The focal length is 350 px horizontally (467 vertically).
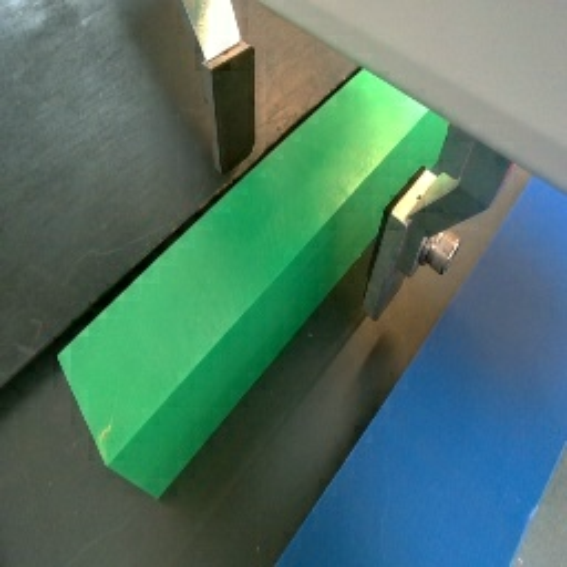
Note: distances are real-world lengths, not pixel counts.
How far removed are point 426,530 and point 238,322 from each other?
6.6 cm

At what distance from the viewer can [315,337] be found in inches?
5.77

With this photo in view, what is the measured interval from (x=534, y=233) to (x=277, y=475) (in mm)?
107

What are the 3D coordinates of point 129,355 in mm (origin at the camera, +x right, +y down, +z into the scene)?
(-46, 16, 109)

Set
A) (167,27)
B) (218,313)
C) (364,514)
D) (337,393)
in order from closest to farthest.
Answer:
(364,514) → (218,313) → (337,393) → (167,27)

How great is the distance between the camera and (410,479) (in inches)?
3.34

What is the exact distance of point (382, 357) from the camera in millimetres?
140

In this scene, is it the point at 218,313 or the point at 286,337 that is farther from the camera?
the point at 286,337

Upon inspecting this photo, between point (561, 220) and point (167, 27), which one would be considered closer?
point (561, 220)

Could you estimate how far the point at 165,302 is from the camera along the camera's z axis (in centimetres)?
11.7

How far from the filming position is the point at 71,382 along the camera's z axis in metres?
0.107

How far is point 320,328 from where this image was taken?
5.85 inches

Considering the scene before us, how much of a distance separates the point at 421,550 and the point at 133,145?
0.161 m

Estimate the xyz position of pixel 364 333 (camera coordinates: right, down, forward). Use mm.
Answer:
(37, 15, 145)

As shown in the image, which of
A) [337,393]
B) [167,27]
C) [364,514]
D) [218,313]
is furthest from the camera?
[167,27]

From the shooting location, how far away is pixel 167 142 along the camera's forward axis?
0.168m

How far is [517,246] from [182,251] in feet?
0.371

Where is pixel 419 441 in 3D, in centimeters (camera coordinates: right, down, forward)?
(3.7, 3.0, 8.9)

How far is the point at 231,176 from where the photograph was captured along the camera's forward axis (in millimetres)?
181

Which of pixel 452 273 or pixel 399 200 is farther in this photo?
pixel 452 273

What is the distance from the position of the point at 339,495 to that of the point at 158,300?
7.3 centimetres

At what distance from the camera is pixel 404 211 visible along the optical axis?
0.096 m

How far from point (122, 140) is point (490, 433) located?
0.165 metres
